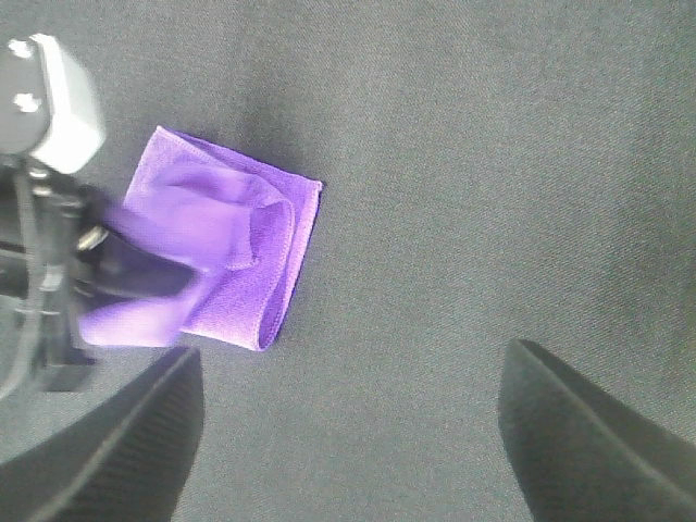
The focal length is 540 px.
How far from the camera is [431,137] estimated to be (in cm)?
36.1

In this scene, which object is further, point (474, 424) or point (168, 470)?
point (474, 424)

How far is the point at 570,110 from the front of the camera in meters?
0.344

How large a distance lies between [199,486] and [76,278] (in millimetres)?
203

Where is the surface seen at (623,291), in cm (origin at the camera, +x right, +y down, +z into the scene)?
(16.8, 3.0, 33.4)

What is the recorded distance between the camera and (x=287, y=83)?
38.3 centimetres

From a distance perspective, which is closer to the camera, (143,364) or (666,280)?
(666,280)

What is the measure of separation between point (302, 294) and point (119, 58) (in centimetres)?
22.6

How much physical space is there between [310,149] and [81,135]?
0.595ft

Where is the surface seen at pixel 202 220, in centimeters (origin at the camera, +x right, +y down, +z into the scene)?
(-9.9, -1.5, 37.1)

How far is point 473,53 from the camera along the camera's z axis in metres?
0.358

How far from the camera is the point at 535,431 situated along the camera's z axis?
0.102 meters

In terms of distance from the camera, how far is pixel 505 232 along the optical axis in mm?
350

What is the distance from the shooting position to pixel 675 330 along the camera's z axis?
32.7cm

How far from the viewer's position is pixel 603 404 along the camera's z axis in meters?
0.089

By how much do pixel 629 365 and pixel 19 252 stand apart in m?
0.334

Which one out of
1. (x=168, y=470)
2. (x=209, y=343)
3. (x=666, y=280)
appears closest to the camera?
(x=168, y=470)

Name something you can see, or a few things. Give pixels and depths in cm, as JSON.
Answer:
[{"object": "towel", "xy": [219, 262], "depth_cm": 37.2}]
